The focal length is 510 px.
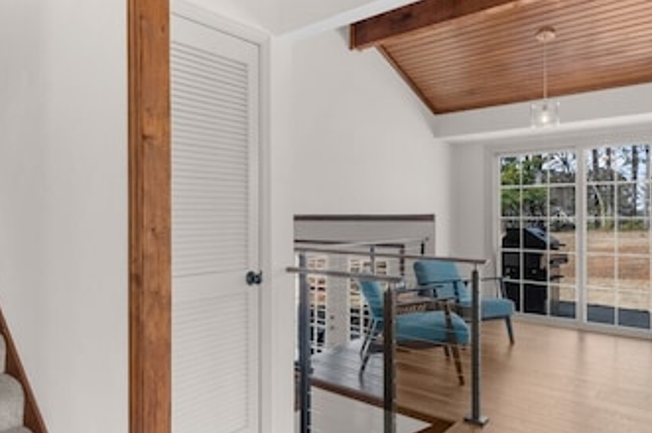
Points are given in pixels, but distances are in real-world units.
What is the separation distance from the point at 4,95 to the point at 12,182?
0.46m

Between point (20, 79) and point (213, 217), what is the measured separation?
1.13m

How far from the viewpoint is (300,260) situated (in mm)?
2718

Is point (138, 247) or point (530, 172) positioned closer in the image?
point (138, 247)

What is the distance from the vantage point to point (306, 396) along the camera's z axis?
262cm

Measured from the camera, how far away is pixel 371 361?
172 inches

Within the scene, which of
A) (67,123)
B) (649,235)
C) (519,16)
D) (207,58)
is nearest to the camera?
(67,123)

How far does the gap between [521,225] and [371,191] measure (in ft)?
7.61

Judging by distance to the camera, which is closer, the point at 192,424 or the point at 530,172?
the point at 192,424

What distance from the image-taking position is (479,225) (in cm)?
689

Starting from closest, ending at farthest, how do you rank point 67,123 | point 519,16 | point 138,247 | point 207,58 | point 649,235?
1. point 138,247
2. point 67,123
3. point 207,58
4. point 519,16
5. point 649,235

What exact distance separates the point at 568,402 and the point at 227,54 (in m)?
3.21

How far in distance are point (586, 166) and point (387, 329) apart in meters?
4.75

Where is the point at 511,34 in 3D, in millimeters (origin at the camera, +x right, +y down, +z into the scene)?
(1629, -1666, 5054)

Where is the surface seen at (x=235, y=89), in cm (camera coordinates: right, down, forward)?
(-45, -61, 243)

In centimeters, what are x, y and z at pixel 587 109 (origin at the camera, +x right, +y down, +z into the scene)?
(256, -108, 568)

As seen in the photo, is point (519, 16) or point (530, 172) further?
point (530, 172)

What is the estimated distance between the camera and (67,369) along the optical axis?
1.92 metres

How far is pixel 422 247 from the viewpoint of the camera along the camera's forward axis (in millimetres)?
5767

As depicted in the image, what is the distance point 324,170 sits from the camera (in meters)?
4.70

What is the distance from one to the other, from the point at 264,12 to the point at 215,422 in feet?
6.66

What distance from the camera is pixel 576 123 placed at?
18.7 feet

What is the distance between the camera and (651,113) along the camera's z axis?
212 inches
